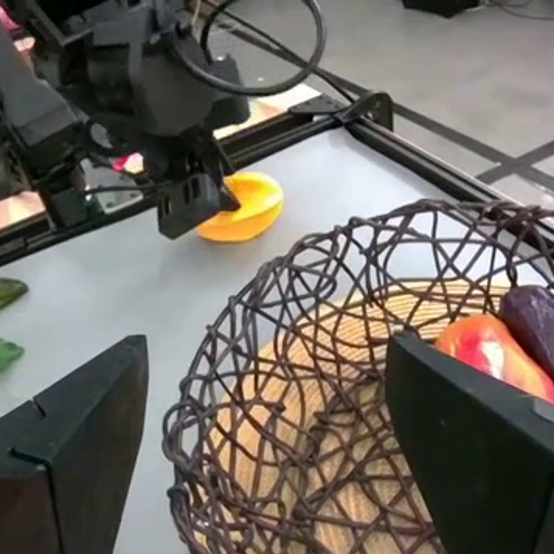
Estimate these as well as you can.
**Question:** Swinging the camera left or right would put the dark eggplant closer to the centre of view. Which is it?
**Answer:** right

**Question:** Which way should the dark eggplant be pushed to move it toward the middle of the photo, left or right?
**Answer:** left

